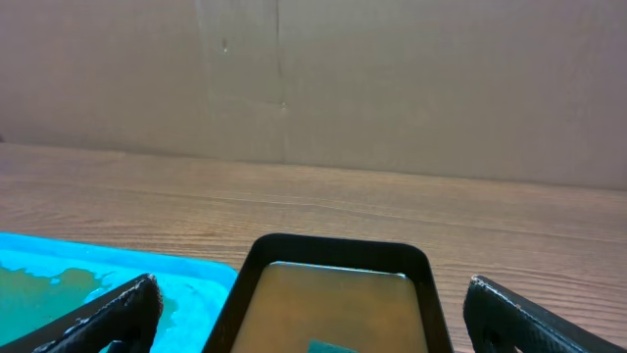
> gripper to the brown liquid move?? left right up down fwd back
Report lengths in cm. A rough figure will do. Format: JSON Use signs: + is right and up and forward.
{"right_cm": 4, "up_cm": -18, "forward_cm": 16}
